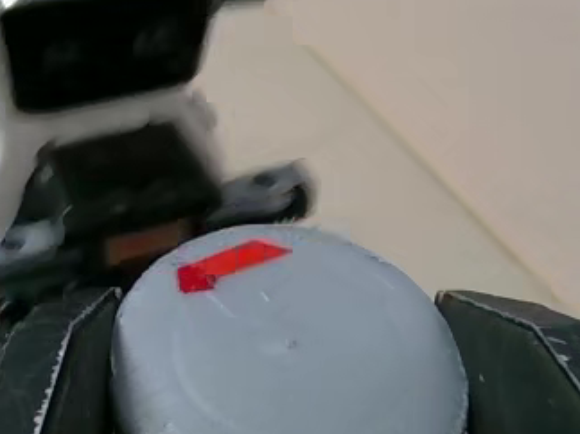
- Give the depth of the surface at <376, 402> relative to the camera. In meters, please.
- approx. 0.086 m
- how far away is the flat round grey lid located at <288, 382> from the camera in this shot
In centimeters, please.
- approx. 8.6 cm
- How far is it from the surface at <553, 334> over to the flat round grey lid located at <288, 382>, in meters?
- approx. 0.031 m
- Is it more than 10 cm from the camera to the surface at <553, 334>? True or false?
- false
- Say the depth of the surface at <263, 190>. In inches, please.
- approx. 6.5 in
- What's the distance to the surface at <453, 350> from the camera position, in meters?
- approx. 0.095 m
